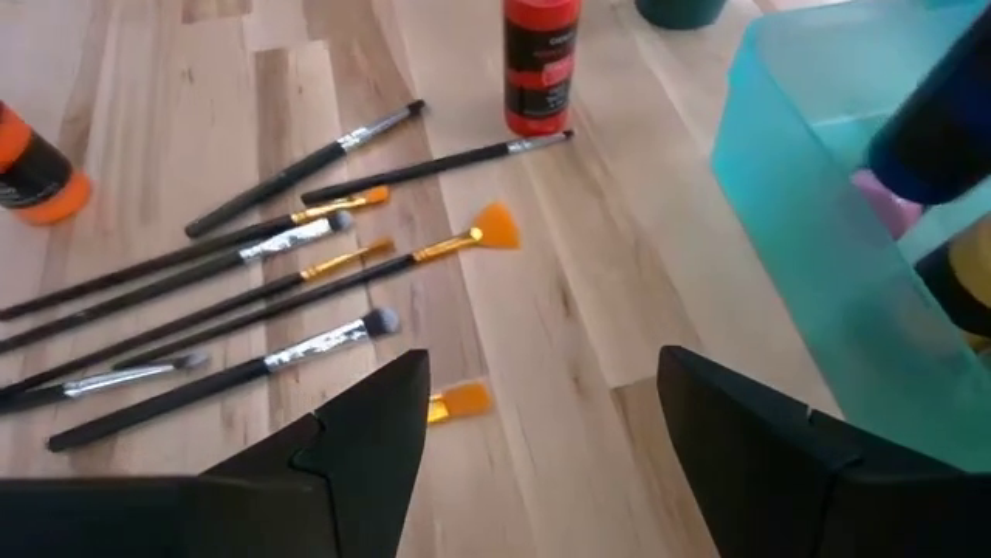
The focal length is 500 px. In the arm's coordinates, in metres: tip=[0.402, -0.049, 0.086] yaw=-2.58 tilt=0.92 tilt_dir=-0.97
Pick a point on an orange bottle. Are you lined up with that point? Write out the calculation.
Orange bottle: pixel (42, 186)
Where the gripper would land if lowered vertically: (547, 458)
Offset right in the image: about -0.225 m
Offset up in the image: about 0.112 m
Image right, in the arm's axes = (cos(yaw), sin(yaw)) = (cos(-2.58), sin(-2.58)) = (-0.846, -0.533)
Image up, in the arm's axes = (-sin(yaw), cos(yaw)) = (0.533, -0.846)
Move = offset right * image right + offset up * image up = -0.225 * (-0.846, -0.533) + 0.112 * (0.533, -0.846) = (0.250, 0.025) m
Goal = tip + move = (0.402, -0.049) + (0.250, 0.025) = (0.652, -0.024) m
Distance to move = sqrt(0.250^2 + 0.025^2) = 0.251 m
Lined up (within 0.02 m)? 0.251 >= 0.02, so no
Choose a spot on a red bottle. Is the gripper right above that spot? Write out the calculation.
Red bottle: pixel (531, 28)
Where the gripper would land if lowered vertically: (547, 458)
Offset right in the image: about -0.001 m
Offset up in the image: about 0.156 m
Image right, in the arm's axes = (cos(yaw), sin(yaw)) = (cos(-2.58), sin(-2.58)) = (-0.846, -0.533)
Image up, in the arm's axes = (-sin(yaw), cos(yaw)) = (0.533, -0.846)
Move = offset right * image right + offset up * image up = -0.001 * (-0.846, -0.533) + 0.156 * (0.533, -0.846) = (0.084, -0.131) m
Goal = tip + move = (0.402, -0.049) + (0.084, -0.131) = (0.486, -0.180) m
Distance to move = sqrt(0.084^2 + (-0.131)^2) = 0.156 m
Lined up (within 0.02 m)? 0.156 >= 0.02, so no
